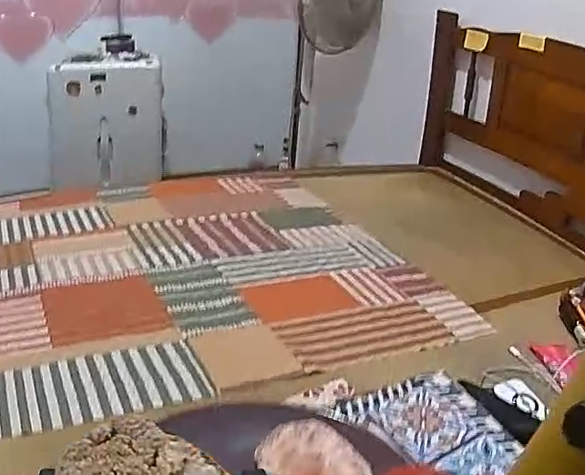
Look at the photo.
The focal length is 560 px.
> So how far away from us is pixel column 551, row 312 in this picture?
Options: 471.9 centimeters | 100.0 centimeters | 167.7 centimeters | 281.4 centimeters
100.0 centimeters
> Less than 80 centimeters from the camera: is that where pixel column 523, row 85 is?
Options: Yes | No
No
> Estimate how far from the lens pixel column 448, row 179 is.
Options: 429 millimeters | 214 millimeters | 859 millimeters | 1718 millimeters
1718 millimeters
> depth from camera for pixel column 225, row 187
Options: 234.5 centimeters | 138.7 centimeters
138.7 centimeters
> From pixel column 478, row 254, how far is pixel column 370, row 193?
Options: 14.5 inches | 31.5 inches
14.5 inches
